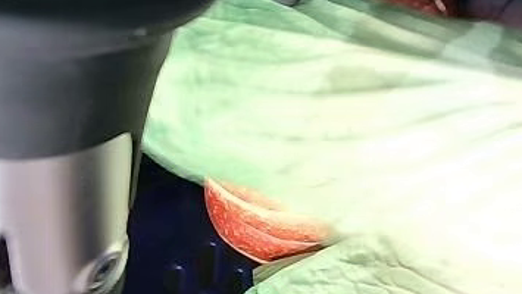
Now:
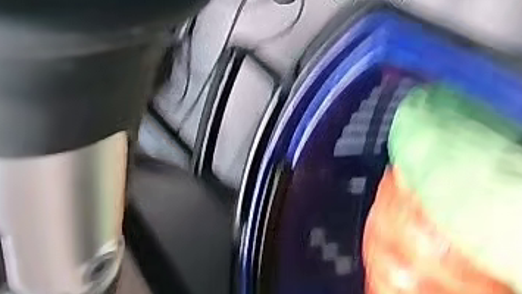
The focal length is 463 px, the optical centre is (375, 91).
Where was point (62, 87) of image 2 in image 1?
on the gripper
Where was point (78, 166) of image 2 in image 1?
on the gripper
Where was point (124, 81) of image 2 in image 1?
on the gripper
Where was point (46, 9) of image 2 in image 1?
on the gripper
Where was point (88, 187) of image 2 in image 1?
on the gripper
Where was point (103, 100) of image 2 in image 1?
on the gripper
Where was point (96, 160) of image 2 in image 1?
on the gripper
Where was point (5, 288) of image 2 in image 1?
on the gripper
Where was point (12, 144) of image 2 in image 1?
on the gripper
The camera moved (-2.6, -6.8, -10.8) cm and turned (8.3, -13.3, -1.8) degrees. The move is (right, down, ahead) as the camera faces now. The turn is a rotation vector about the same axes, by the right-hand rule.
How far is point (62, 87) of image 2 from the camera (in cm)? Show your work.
In image 1: it moves with the camera, so can't triangulate
Estimated depth: about 5.2 cm
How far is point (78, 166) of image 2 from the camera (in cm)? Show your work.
In image 1: it moves with the camera, so can't triangulate
Estimated depth: about 5.8 cm
